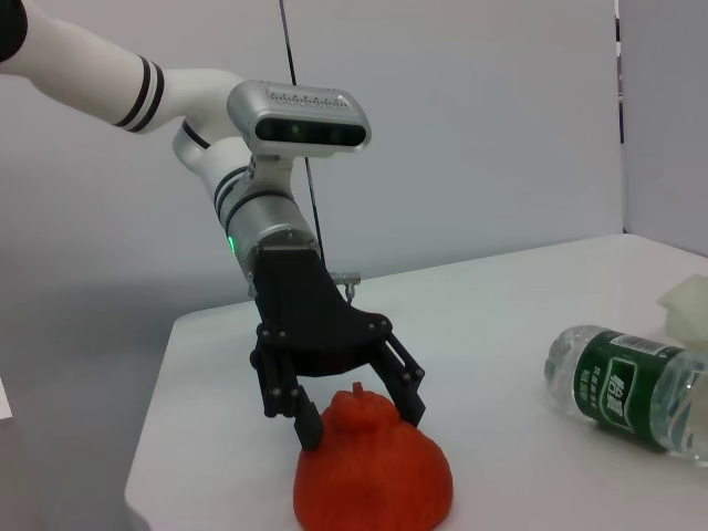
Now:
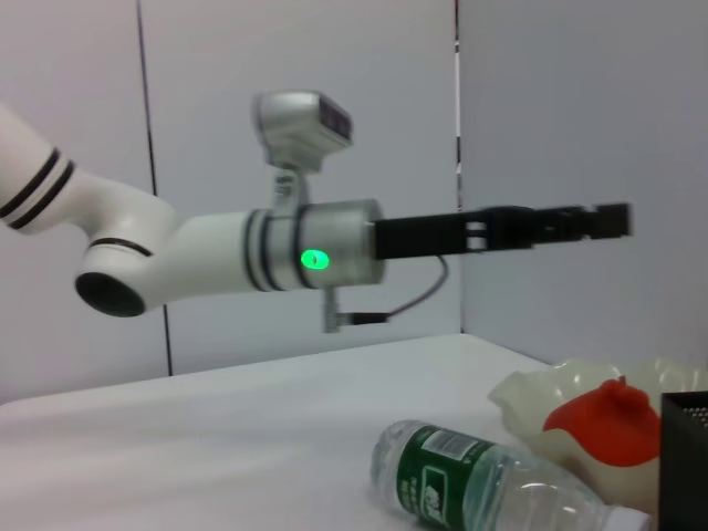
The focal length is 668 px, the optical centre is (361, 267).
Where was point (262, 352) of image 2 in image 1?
[412, 261]
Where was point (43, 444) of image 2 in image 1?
[220, 352]
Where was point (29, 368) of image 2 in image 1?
[201, 283]
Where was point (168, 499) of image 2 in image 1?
hidden
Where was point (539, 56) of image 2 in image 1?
out of view
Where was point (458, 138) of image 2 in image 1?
[619, 15]
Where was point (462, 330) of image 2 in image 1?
[625, 230]
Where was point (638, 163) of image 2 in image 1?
out of view
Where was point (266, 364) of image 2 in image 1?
[416, 273]
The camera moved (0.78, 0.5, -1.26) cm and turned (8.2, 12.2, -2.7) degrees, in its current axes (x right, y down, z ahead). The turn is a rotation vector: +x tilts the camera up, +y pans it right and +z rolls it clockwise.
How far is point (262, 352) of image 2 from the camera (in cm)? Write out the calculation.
Same point in image 1: (412, 261)
Lens distortion: small
Without the rotation = (412, 261) rotated by (-8.2, -12.2, 2.7) degrees = (267, 357)
Disparity in x = 267 - 262 = 5 px, too small to triangulate
Depth ~ 88.3 cm
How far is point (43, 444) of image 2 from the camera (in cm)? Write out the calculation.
Same point in image 1: (220, 352)
Lens distortion: small
Without the rotation = (220, 352) rotated by (-8.2, -12.2, 2.7) degrees = (48, 451)
Disparity in y = 451 - 444 = 7 px, too small to triangulate
Depth ~ 61.6 cm
